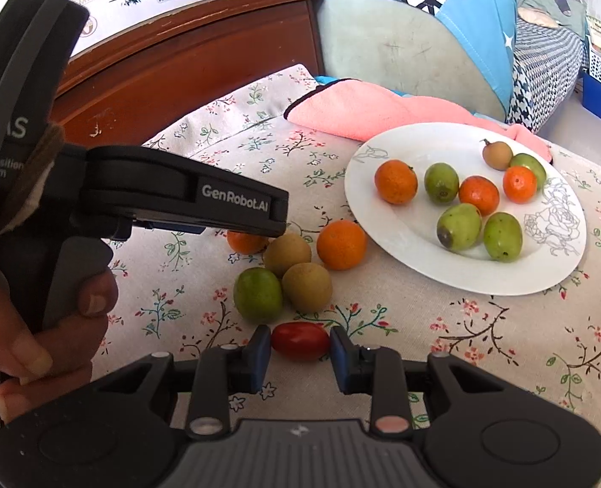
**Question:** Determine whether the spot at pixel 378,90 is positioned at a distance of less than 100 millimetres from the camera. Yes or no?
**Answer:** No

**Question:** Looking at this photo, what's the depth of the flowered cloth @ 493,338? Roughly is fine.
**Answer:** Approx. 148 millimetres

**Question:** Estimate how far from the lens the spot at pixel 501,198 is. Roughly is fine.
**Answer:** Approx. 217 millimetres

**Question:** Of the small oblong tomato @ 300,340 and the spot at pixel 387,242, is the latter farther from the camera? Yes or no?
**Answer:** Yes

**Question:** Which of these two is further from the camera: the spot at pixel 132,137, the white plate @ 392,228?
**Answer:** The spot at pixel 132,137

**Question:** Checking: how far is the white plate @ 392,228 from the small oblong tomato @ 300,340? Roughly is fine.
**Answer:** Approx. 106 millimetres

